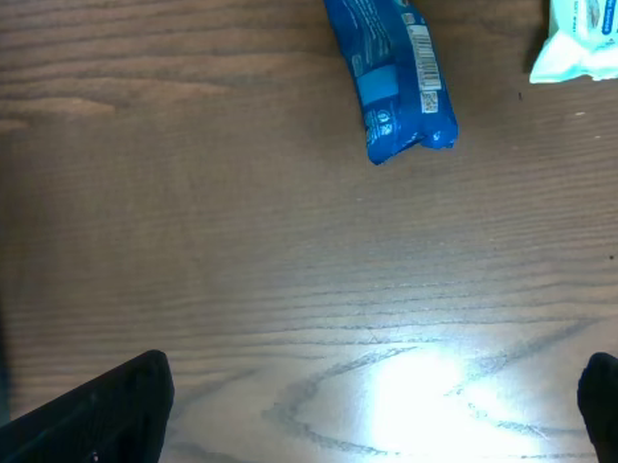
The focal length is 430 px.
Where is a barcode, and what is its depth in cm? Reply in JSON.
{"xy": [420, 39], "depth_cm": 23.3}
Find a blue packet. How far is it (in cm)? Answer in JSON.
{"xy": [379, 25], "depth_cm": 23.2}
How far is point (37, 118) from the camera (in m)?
0.28
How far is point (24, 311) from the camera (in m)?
0.29
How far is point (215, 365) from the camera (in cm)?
28.5
